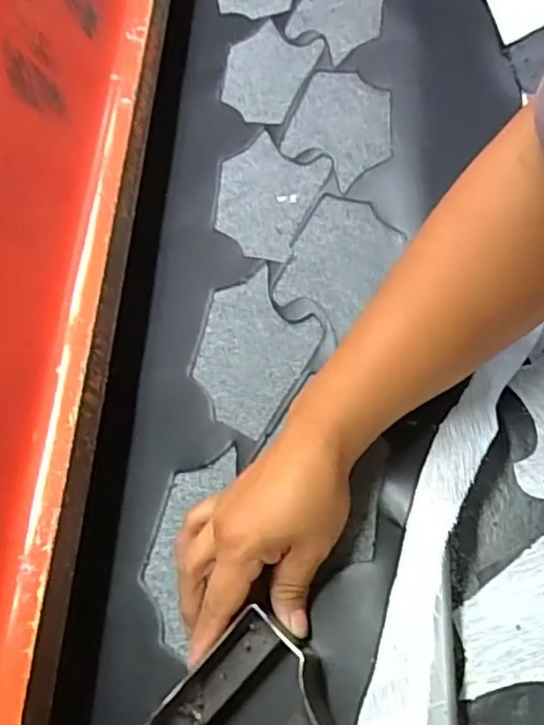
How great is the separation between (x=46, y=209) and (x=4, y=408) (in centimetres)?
15.3

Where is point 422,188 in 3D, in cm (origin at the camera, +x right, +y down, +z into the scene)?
(12.2, -13.4, 48.5)

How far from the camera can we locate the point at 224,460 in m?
0.439

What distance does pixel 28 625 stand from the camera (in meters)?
0.361

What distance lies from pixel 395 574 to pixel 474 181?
0.230 meters

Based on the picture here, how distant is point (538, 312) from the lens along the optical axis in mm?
349

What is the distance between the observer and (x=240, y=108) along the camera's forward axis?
60.2cm

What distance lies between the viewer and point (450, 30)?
21.53 inches

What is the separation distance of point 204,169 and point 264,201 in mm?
74

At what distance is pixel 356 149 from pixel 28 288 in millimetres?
280

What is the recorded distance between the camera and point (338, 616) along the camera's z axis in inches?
14.18

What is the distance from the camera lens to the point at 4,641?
0.357 m

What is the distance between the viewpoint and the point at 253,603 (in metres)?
0.353

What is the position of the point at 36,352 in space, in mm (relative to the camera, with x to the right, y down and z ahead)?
(-153, -3, 430)

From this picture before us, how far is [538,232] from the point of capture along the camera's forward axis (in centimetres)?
32.7

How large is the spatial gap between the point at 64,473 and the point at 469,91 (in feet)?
1.445

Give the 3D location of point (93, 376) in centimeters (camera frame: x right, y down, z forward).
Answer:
(-12.0, 1.3, 44.4)
